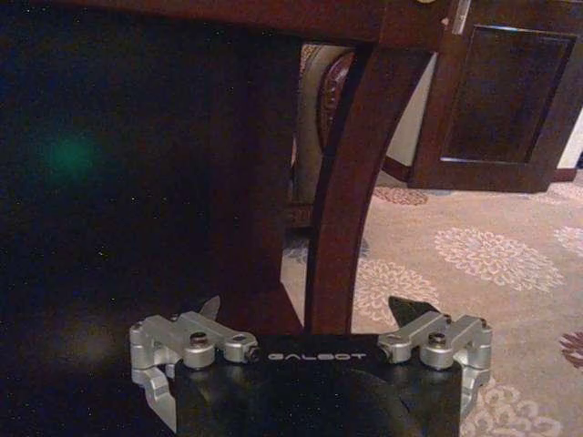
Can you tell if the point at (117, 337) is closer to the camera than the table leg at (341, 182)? No.
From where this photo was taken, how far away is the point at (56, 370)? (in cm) Approx. 65.7 centimeters.
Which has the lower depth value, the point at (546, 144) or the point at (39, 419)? The point at (39, 419).
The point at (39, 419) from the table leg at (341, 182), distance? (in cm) Approx. 62.0 centimeters.
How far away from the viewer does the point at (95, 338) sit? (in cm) Approx. 72.5 centimeters.
